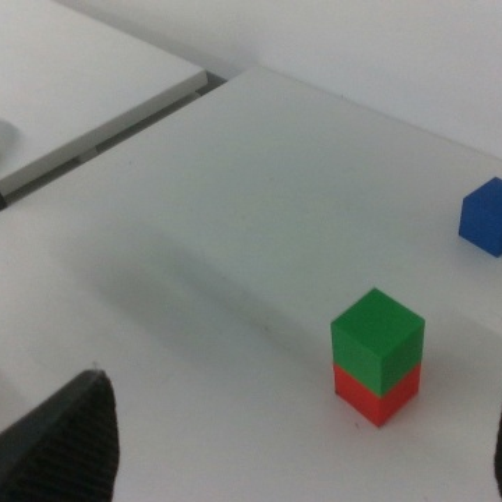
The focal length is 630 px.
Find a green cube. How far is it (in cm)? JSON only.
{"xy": [377, 329], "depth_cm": 45.3}
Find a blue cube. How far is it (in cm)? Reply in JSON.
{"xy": [498, 207], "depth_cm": 60.9}
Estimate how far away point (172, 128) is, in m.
0.864
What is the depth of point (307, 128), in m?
0.834
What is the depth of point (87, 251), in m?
0.696
